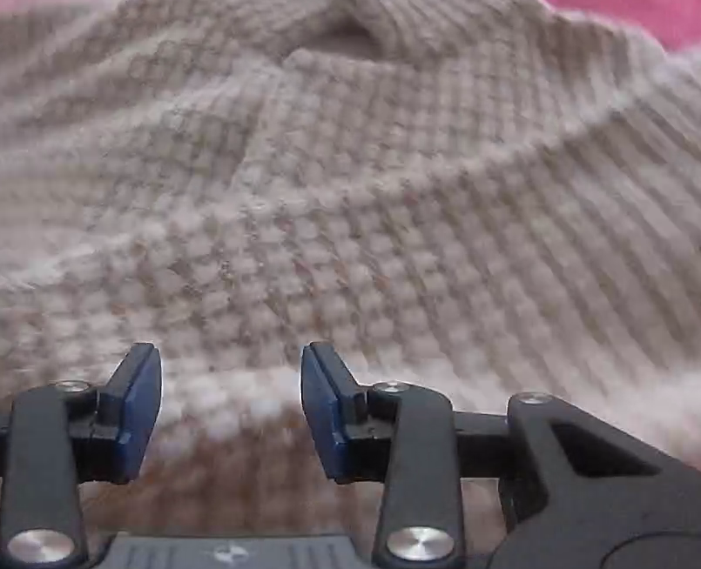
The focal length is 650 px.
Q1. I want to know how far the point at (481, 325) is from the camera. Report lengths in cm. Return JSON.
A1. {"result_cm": 23.8}

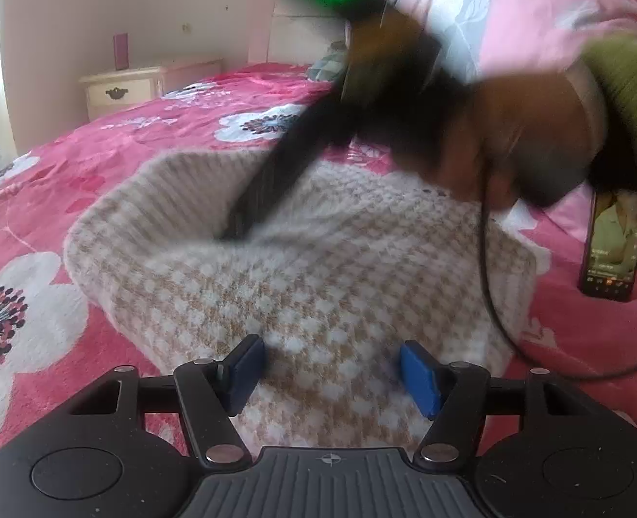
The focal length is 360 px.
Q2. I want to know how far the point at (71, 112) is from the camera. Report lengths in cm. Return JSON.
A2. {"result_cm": 132.8}

